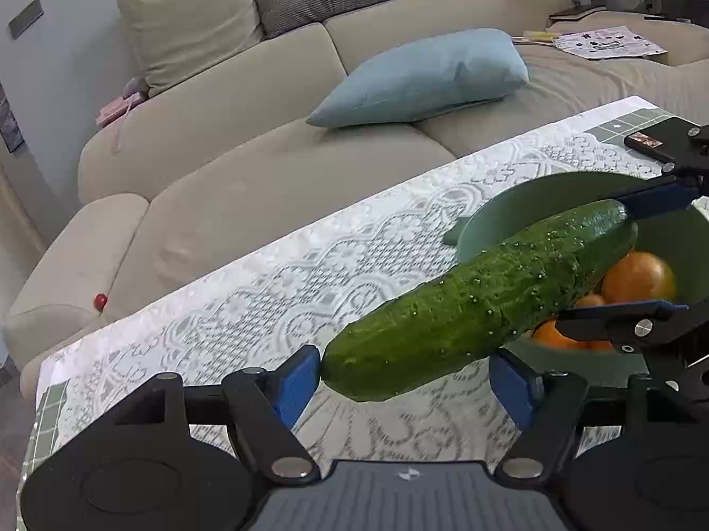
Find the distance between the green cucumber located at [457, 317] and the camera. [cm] 13.7 cm
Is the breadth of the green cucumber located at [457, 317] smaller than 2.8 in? yes
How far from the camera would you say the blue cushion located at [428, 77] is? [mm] 697 mm
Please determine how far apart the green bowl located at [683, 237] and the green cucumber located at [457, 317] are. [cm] 23.6 cm
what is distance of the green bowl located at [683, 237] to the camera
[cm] 25.6 cm
